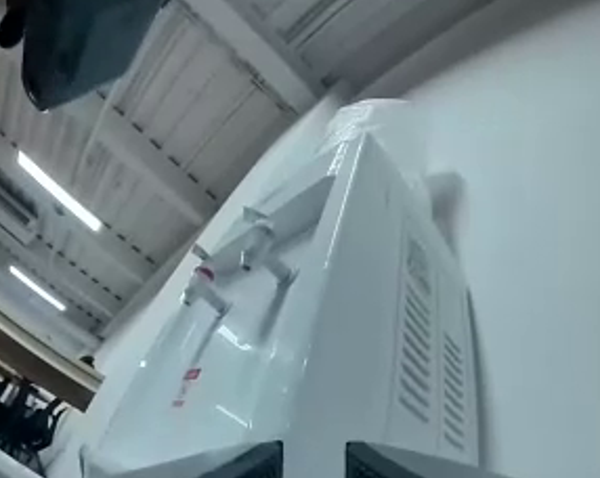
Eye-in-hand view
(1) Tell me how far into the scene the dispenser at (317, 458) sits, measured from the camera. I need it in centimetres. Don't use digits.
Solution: twelve centimetres
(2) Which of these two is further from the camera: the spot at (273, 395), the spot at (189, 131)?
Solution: the spot at (189, 131)
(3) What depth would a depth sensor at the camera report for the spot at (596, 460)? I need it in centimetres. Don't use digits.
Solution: sixteen centimetres
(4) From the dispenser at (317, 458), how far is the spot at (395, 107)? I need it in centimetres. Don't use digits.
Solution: sixty-nine centimetres
